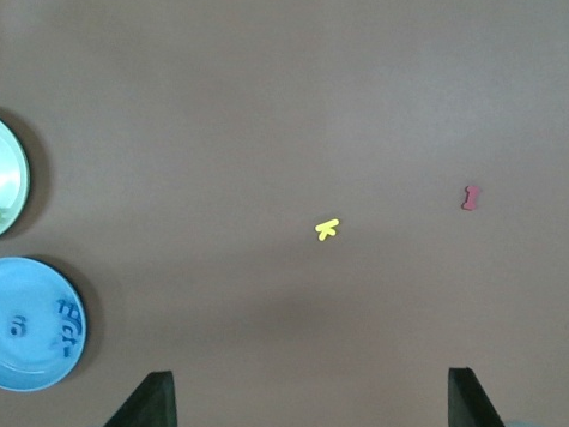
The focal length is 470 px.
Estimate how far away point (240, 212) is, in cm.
65.3
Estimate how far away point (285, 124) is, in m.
0.638
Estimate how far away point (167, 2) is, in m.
0.633
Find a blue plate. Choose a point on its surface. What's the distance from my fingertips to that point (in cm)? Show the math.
Where the fingertips would meet: pixel (313, 375), depth ≈ 16.4 cm
Blue plate: pixel (20, 312), depth ≈ 68.1 cm
Ahead = object depth - fingertip depth = 68.1 - 16.4 = 51.7 cm
Right of the fingertips ≈ -46.8 cm
Down from the fingertips ≈ 9.7 cm
Total distance = sqrt(ahead^2 + right^2 + down^2) = sqrt(51.7^2 + (-46.8)^2 + 9.7^2) = 70.4 cm
